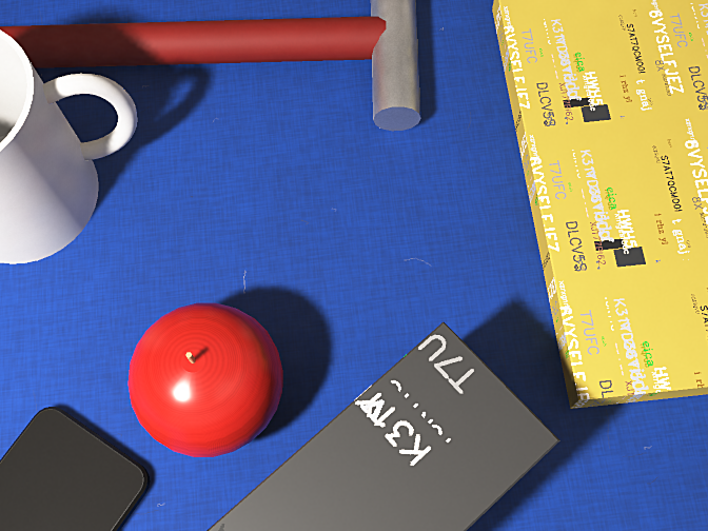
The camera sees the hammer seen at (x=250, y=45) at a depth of 51.1 cm.
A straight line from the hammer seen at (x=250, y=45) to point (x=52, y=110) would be 12.9 cm long.
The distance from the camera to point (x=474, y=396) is 38.7 cm.
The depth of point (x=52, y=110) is 43.2 cm.
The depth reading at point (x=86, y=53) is 51.3 cm.
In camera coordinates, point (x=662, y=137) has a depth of 48.4 cm.
